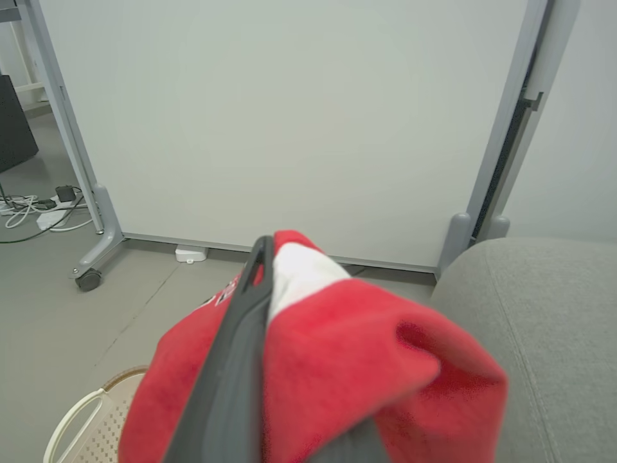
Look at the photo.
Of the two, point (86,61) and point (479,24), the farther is point (86,61).
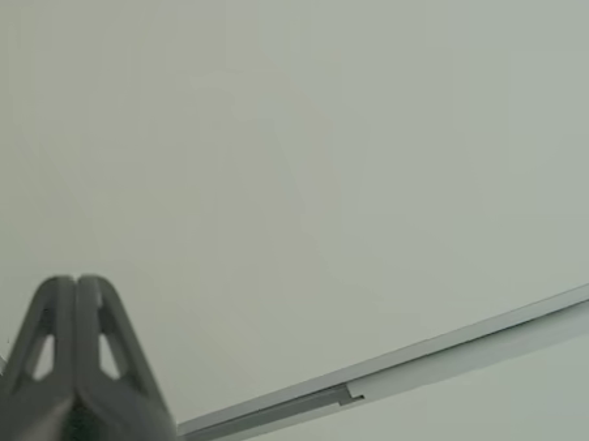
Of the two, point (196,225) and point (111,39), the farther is point (196,225).
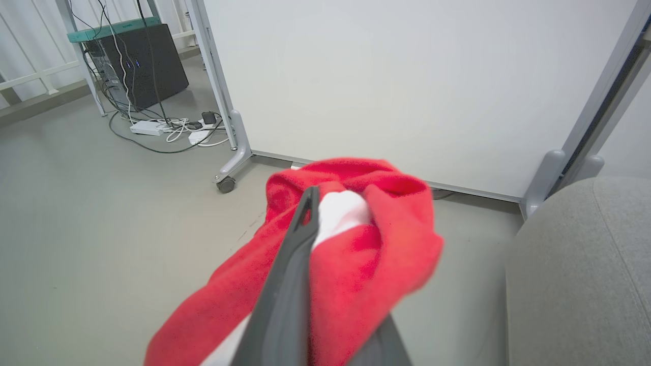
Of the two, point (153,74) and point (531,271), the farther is point (153,74).
